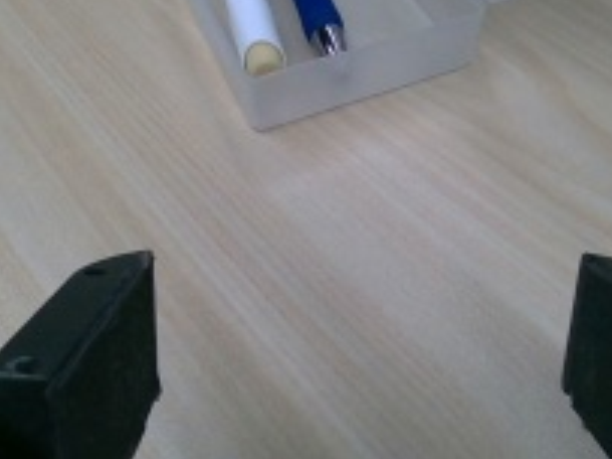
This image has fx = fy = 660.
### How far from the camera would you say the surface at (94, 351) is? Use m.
Looks like 0.073m.

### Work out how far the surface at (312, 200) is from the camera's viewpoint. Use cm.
16.9cm.

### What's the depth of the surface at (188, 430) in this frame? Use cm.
I'd say 13.5cm.

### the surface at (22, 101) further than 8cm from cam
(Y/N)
Y.

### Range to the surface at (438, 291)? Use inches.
Roughly 6.0in from the viewpoint.

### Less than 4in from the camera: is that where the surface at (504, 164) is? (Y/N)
N.

